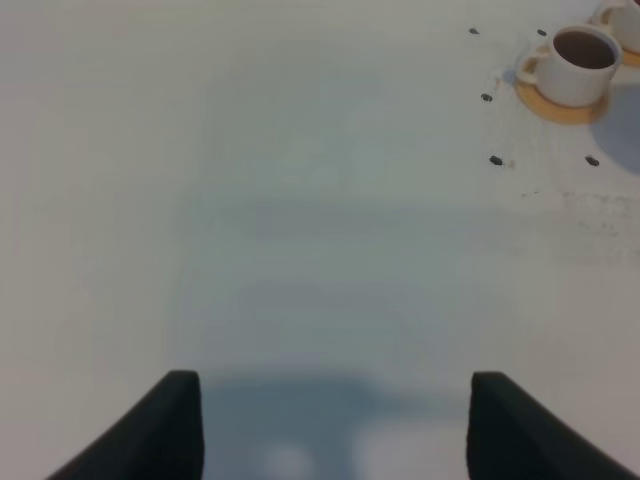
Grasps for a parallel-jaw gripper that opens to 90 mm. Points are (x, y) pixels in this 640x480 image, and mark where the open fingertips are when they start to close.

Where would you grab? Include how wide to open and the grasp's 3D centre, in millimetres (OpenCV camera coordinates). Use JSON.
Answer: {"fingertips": [[520, 48], [624, 92]], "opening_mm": 72, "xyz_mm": [167, -98, 329]}

